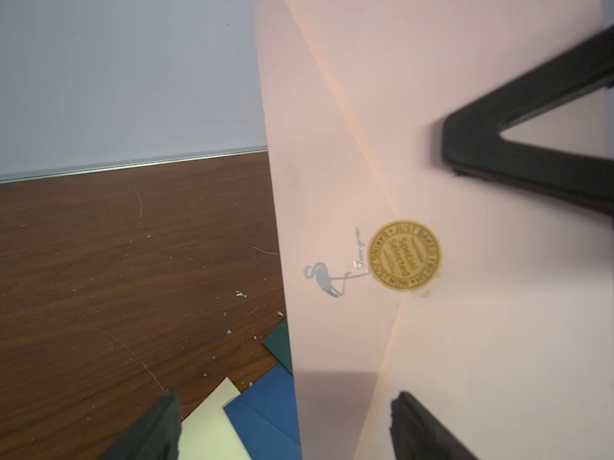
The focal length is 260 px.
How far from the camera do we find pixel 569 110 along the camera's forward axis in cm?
7.9

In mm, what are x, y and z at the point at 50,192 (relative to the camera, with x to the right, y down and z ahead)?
(-407, -56, 378)

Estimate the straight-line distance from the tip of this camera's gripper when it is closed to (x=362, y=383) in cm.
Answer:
4.0

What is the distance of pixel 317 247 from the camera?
115 millimetres

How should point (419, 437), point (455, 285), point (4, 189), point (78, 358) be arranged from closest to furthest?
point (419, 437) < point (455, 285) < point (78, 358) < point (4, 189)

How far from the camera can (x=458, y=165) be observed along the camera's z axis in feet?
0.299

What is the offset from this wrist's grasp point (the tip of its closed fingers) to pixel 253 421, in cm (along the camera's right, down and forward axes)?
(-4.8, 13.0, 16.2)

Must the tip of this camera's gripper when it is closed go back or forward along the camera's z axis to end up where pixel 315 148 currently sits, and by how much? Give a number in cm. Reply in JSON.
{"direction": "forward", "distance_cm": 2.3}

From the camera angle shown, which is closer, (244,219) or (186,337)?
(186,337)

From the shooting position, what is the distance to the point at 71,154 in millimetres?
415

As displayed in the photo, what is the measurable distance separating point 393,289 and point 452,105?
0.065 metres

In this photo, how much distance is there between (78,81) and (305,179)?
466 mm

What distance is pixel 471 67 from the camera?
0.089 meters

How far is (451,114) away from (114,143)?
0.535 meters

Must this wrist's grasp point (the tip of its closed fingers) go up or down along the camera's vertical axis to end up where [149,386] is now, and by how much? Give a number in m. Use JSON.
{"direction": "down", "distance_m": 0.097}

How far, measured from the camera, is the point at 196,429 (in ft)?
0.772

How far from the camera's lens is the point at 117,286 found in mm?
306

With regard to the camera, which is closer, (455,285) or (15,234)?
(455,285)

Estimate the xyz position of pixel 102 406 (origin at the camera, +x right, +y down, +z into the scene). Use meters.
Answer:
(-0.203, 0.163, 0.226)

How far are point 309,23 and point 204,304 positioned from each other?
11.89 inches

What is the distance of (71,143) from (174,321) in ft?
1.154

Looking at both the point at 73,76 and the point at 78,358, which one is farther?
the point at 73,76

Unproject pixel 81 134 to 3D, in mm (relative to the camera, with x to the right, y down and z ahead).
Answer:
(-376, -148, 409)

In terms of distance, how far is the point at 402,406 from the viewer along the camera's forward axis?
0.273 ft

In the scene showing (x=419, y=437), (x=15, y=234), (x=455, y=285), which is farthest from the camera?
(x=15, y=234)

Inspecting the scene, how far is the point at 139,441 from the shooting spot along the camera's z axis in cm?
6.1

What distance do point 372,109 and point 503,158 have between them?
0.044 meters
